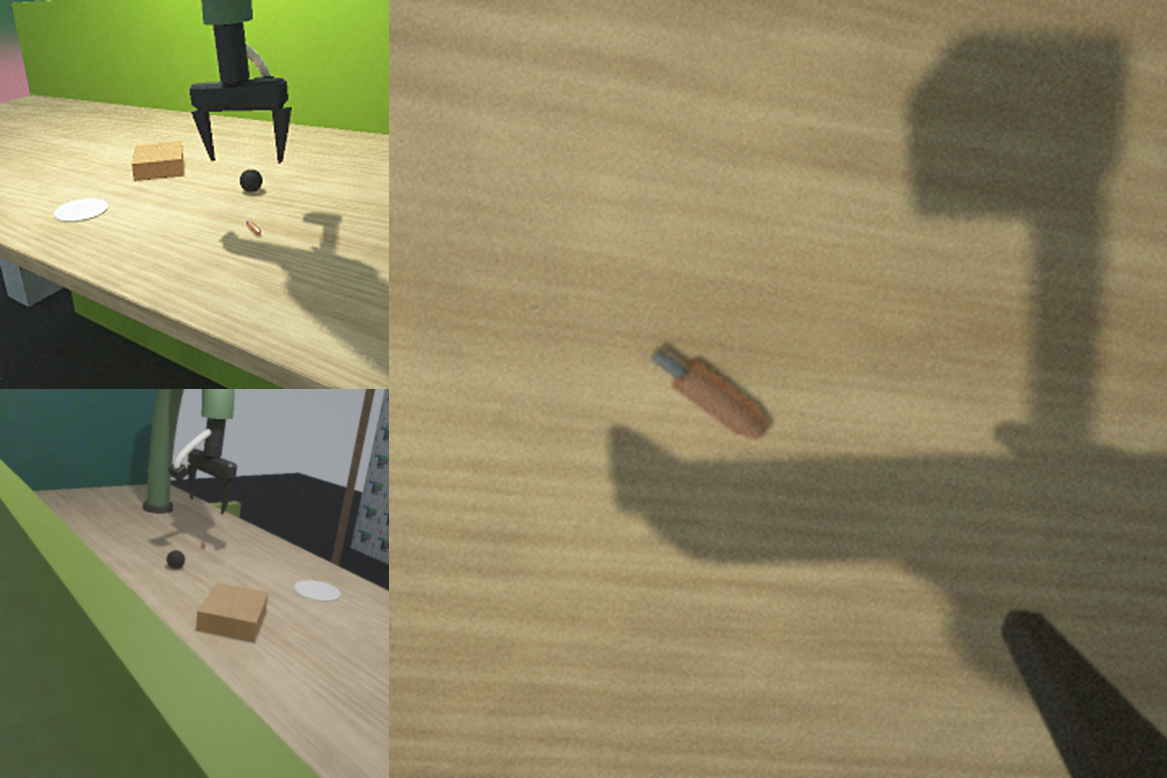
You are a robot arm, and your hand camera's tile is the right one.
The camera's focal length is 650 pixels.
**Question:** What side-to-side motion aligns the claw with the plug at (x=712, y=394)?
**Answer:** right 4 millimetres

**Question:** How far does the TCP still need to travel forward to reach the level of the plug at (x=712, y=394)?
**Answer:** 93 millimetres

